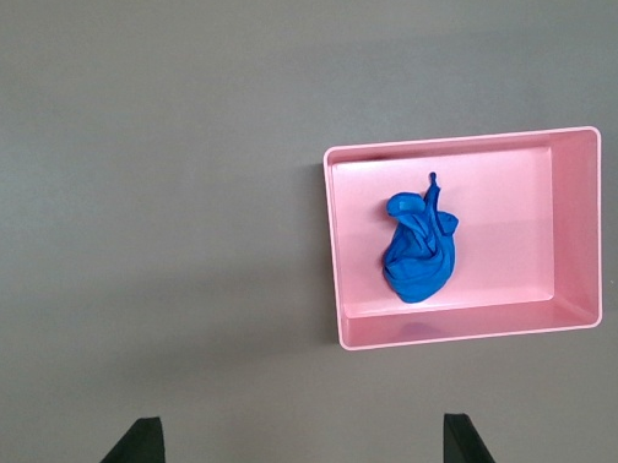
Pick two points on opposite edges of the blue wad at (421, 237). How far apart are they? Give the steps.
True span ≈ 7.8 cm
Opposite edges: (394, 236), (453, 240)
Span in pixels = √((453 - 394)² + (240 - 236)²) = 59 px
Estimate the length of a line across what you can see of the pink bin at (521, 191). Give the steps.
True span ≈ 33.5 cm
Opposite edges: (333, 249), (599, 228)
Span in pixels = √((599 - 333)² + (249 - 228)²) = 267 px
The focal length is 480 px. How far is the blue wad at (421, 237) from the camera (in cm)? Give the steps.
Depth = focal length × true span / span in pixels = 480 × 7.8 / 59 = 63.5 cm
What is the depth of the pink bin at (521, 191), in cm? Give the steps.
Depth = focal length × true span / span in pixels = 480 × 33.5 / 267 = 60.2 cm
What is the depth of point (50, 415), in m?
0.680
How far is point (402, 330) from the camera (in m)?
0.620
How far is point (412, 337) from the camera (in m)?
0.593
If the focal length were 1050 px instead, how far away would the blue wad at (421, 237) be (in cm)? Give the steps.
Depth = focal length × true span / span in pixels = 1050 × 7.8 / 59 = 138.8 cm
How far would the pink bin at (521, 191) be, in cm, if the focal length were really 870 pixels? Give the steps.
Depth = focal length × true span / span in pixels = 870 × 33.5 / 267 = 109.2 cm
